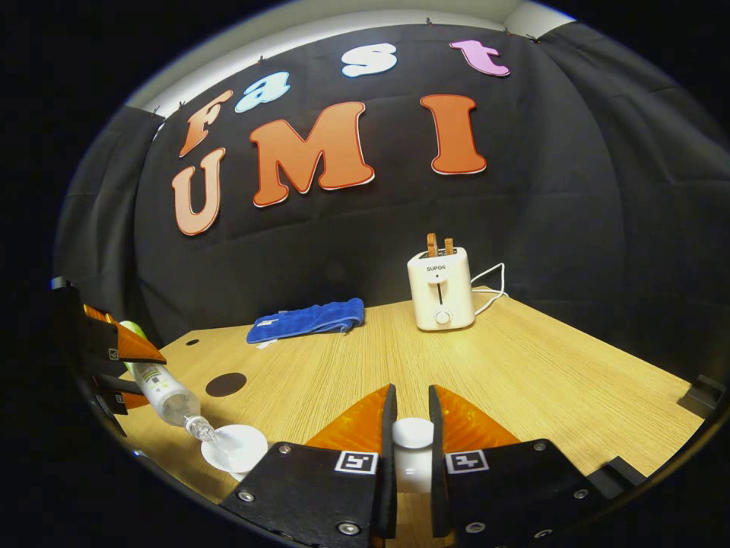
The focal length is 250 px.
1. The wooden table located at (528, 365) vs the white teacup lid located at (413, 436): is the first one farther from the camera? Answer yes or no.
yes
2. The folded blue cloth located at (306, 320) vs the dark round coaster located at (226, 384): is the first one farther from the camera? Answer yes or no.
yes
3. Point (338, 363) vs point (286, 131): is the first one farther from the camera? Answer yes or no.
no
